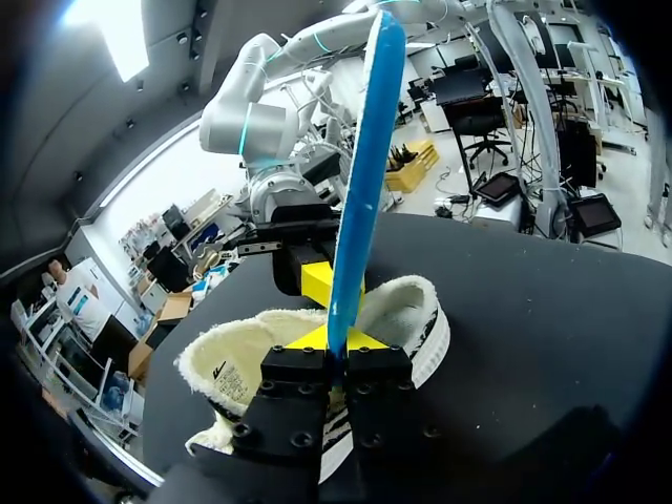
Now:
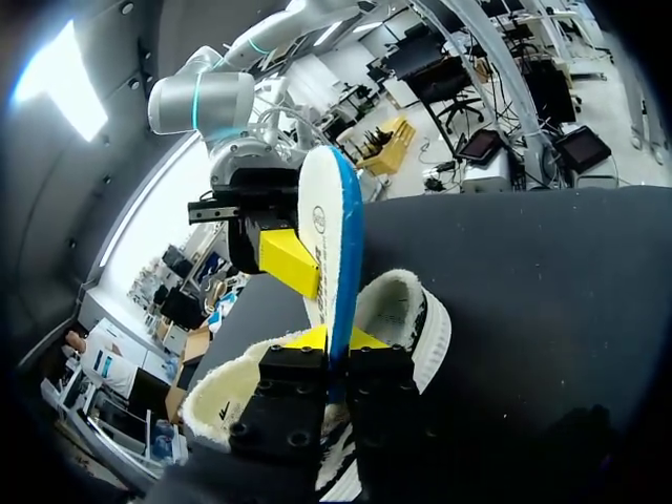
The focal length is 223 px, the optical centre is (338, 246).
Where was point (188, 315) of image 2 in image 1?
[172, 277]
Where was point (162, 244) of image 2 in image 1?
[165, 201]
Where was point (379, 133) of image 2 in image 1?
[404, 151]
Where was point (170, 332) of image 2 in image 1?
[151, 289]
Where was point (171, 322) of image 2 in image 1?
[154, 280]
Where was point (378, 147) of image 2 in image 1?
[400, 164]
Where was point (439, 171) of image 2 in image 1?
[452, 202]
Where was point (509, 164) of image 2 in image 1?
[521, 212]
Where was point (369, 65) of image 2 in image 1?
[411, 83]
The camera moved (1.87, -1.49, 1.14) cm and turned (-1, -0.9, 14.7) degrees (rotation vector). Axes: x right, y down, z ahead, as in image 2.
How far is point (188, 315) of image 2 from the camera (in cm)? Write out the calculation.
In image 1: (172, 277)
Lens distortion: too large to triangulate
Depth by eye ≈ 268.1 cm
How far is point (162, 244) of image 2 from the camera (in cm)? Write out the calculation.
In image 1: (165, 201)
Lens distortion: too large to triangulate
Depth by eye ≈ 346.6 cm
